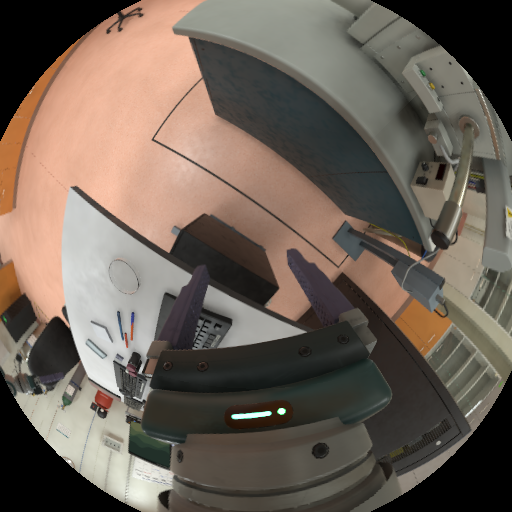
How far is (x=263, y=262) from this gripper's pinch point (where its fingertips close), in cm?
66.1

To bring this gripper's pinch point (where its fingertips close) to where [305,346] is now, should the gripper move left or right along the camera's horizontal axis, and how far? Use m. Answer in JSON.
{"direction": "right", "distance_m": 0.026}

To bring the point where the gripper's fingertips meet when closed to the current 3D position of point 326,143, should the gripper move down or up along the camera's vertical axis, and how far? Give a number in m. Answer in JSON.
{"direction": "up", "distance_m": 0.376}

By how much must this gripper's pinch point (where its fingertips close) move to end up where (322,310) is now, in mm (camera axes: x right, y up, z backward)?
(47, -23, 79)

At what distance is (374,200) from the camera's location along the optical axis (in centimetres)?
52.9

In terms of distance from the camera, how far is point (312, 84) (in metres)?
0.205

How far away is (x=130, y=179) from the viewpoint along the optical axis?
0.825m

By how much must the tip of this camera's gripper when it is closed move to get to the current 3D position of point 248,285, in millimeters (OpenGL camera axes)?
(-20, -106, -482)

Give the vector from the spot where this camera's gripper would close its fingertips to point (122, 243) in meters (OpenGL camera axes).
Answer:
(-0.270, 0.035, -0.108)

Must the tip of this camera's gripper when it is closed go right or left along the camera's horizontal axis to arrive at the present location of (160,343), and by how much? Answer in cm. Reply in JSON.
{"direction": "left", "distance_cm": 4.0}

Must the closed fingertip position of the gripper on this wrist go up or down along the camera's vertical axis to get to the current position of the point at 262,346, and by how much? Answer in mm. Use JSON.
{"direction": "down", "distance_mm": 25}

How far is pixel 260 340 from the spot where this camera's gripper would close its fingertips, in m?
0.322

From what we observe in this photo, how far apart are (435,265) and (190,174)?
2783mm

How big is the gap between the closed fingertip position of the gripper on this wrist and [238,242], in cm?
68.4

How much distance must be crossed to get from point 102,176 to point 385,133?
154.7 centimetres

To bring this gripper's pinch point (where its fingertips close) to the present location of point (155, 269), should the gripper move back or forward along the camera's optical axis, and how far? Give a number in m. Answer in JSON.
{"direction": "forward", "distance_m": 0.137}

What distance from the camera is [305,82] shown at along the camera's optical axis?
0.209m

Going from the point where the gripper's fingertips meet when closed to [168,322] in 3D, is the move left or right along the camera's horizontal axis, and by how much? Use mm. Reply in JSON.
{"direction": "left", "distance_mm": 45}

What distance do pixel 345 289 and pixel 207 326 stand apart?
106.8 cm

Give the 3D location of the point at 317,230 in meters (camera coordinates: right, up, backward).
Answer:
(0.418, 0.173, -1.088)
